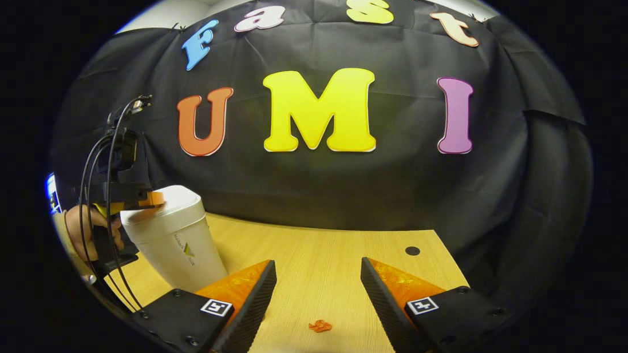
- What's the range from the camera to the garbage bin seen at (172,238)? (in cm) A rough figure will do.
= 27
- What's the range from the camera to point (423,100)? (in cm) A rough figure will do.
= 46
- What's the range from the camera to the wooden table seen at (324,256)? (in cm) A rough figure will do.
= 52
- What's the range from the camera to point (411,167)? (in cm) A rough figure will do.
= 52
- What's the range from the camera to point (330,67)? (in cm) A rough figure will do.
= 50
- What's the range from the camera to point (238,185)? (in cm) A rough figure will do.
= 66
- Check whether the distance from the camera to point (348,266) is below 100 cm.
= Yes
